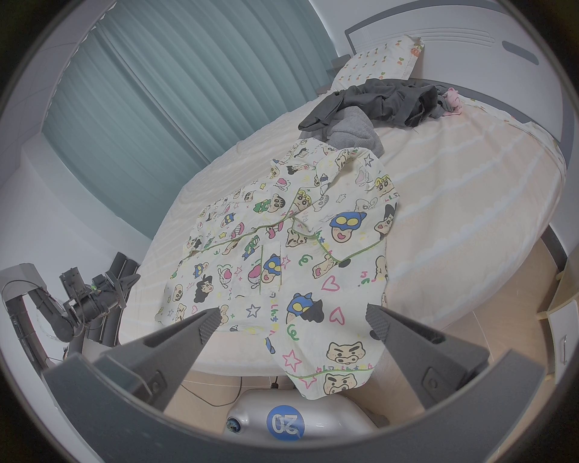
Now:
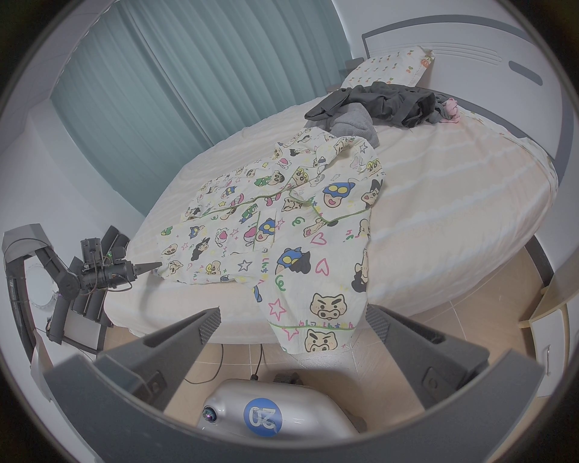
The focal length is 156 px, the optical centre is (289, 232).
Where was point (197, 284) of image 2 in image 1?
hidden
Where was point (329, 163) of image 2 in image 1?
[332, 181]
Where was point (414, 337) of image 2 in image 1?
on the gripper
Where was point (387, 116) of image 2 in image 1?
[387, 117]
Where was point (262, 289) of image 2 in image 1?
[274, 341]
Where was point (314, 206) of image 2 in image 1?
[322, 243]
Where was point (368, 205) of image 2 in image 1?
[382, 235]
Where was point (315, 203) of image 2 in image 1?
[322, 240]
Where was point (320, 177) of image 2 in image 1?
[324, 199]
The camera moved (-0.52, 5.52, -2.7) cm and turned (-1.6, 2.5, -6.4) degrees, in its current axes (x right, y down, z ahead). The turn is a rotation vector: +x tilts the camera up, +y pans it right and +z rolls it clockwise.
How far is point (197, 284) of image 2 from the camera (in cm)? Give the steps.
Same point in image 1: hidden, so can't triangulate
Depth by eye ≈ 27.7 cm
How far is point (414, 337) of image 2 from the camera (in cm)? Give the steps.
Same point in image 1: it moves with the camera, so can't triangulate
Depth by eye ≈ 4.8 cm
